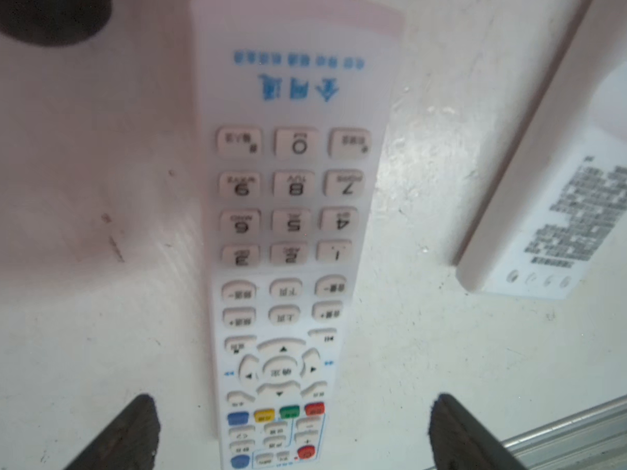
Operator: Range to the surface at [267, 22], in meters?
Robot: 0.070 meters
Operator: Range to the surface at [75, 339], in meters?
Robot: 0.126 meters
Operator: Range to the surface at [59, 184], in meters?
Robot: 0.098 meters
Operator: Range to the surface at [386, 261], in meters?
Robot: 0.140 meters
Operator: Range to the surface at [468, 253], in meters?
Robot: 0.143 meters
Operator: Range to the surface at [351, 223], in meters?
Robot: 0.100 meters
